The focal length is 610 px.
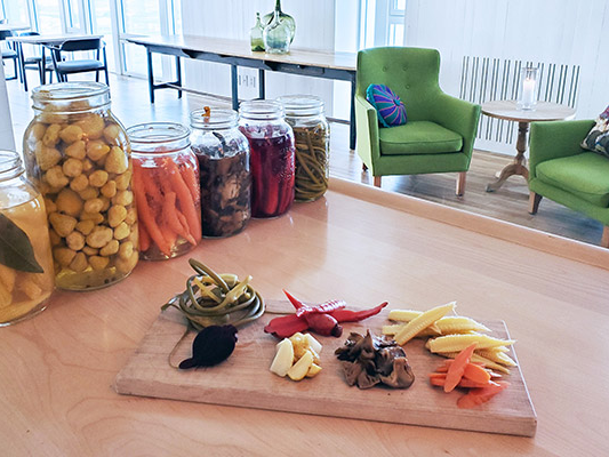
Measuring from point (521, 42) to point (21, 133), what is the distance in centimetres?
436

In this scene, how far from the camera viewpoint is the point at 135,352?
2.48ft

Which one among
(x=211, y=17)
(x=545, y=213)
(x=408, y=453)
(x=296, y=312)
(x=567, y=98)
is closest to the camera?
(x=408, y=453)

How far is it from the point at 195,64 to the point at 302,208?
6701mm

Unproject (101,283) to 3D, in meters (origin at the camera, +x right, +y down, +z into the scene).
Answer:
(-0.31, 0.08, 0.93)

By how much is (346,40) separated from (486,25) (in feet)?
4.79

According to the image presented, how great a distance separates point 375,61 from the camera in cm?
419

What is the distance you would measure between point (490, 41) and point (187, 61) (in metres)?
4.17

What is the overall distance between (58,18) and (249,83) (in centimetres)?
486

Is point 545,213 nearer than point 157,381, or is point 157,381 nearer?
point 157,381

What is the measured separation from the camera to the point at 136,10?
856 centimetres

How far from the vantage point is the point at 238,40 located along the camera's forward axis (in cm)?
663

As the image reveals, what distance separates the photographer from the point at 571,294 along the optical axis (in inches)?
36.9

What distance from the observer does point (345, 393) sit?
2.25 ft

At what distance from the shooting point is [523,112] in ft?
12.8

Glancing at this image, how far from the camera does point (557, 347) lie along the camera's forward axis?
0.80 metres

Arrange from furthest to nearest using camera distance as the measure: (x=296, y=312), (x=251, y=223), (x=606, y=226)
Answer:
(x=606, y=226), (x=251, y=223), (x=296, y=312)

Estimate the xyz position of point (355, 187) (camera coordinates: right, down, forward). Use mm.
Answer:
(112, -89, 1341)

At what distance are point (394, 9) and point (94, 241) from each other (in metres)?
5.05

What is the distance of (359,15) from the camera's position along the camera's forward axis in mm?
5677

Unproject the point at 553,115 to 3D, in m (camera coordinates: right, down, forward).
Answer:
(1.53, -0.69, 3.80)

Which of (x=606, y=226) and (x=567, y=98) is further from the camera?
(x=567, y=98)

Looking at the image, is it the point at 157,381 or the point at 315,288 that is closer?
the point at 157,381
